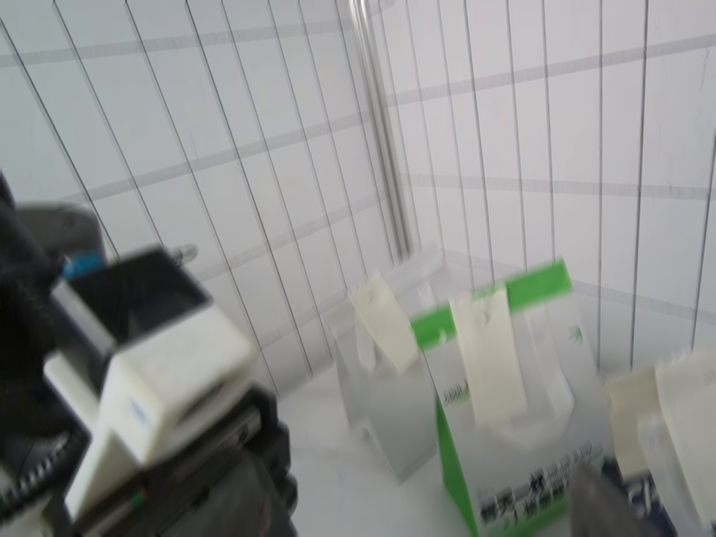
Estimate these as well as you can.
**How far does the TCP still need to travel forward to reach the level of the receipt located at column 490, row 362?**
Roughly 28 centimetres

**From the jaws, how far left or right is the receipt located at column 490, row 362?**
9 centimetres to the right

